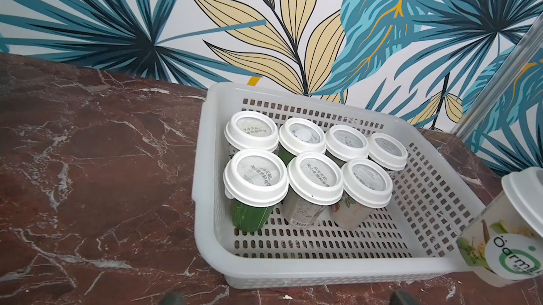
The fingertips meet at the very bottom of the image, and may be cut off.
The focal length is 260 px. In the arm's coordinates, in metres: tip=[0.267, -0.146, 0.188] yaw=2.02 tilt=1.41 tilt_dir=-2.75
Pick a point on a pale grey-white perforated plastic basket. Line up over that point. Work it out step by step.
Pale grey-white perforated plastic basket: at (316, 273)
Where the gripper would land: below the image
Offset right in the image ≈ 0.050 m
Offset up in the image ≈ 0.060 m
Image right, in the arm's axes = (cos(yaw), sin(yaw)) = (cos(2.02), sin(2.02)) = (-0.434, 0.901)
Image up, in the arm's axes = (-sin(yaw), cos(yaw)) = (-0.901, -0.434)
Move = offset right × image right + offset up × image up = 0.050 × (-0.434, 0.901) + 0.060 × (-0.901, -0.434) = (-0.076, 0.019) m
Target = tip + move = (0.267, -0.146) + (-0.076, 0.019) = (0.191, -0.127) m
Distance to move = √((-0.076)² + 0.019²) = 0.078 m
Already lined up (within 0.02 m)? 0.078 ≥ 0.02, so no
